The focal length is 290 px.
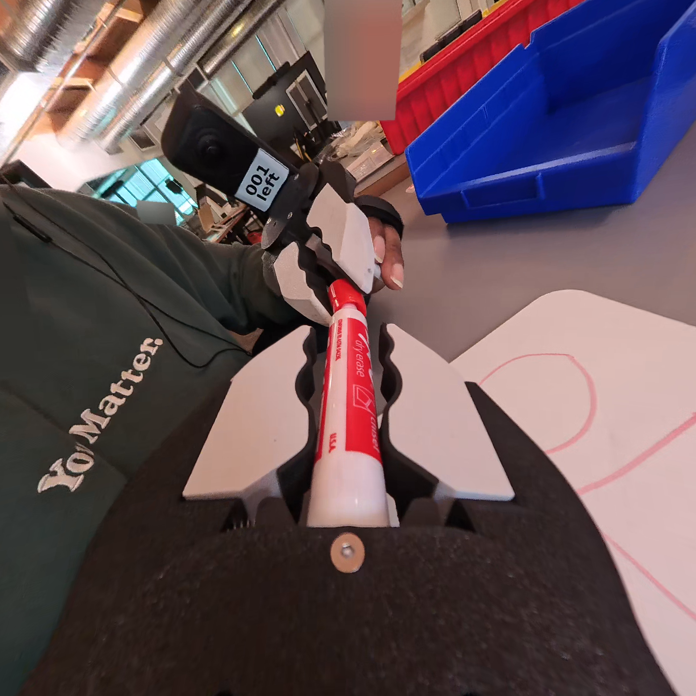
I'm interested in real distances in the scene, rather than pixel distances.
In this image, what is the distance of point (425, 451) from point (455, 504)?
0.01m

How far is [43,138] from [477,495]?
249.17 inches

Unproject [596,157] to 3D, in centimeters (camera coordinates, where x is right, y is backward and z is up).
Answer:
(18.3, -21.5, 14.0)

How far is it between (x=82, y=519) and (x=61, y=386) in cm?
8.4

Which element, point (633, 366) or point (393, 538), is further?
point (633, 366)

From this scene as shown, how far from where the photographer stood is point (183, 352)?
26.5cm

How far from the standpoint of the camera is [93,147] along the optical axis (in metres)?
4.51

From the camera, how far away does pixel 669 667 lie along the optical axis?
9.3 centimetres

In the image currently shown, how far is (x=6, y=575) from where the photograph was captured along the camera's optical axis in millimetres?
140

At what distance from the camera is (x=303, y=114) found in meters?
2.27

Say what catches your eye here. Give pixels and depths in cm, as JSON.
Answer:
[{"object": "blue bin", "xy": [546, 143], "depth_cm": 37.6}, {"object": "marker", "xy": [348, 406], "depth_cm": 8.0}, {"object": "red-marked whiteboard", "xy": [621, 433], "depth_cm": 14.0}]

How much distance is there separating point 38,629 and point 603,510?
0.869ft

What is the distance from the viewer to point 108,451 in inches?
7.48

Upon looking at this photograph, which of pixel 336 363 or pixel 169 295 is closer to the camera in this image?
pixel 336 363

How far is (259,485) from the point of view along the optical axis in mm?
64

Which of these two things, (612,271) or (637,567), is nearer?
(637,567)

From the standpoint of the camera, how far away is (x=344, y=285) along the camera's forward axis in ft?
0.48

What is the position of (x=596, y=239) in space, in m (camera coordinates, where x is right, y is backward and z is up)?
(0.196, -0.231, 0.086)
